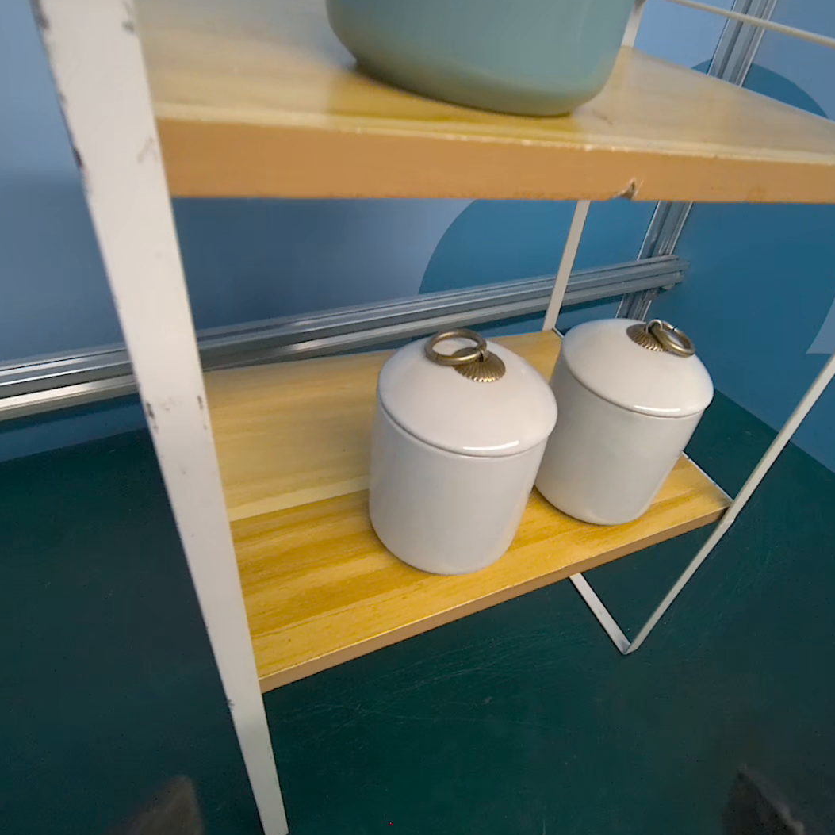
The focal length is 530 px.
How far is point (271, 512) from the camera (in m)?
0.25
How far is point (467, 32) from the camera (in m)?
0.11
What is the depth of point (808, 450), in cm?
73.0
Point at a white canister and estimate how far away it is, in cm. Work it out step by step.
Position in the image: (466, 401)
Opposite edges: (409, 564), (487, 342)
Apparent size = √((487 - 409)² + (564 - 342)²) = 235 px
Physical size ≈ 9.4 cm
Depth = focal length × physical size / apparent size = 530 × 9.4 / 235 = 21.2 cm
